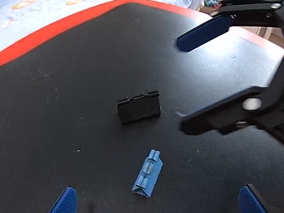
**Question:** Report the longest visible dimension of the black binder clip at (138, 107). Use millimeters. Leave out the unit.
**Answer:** 41

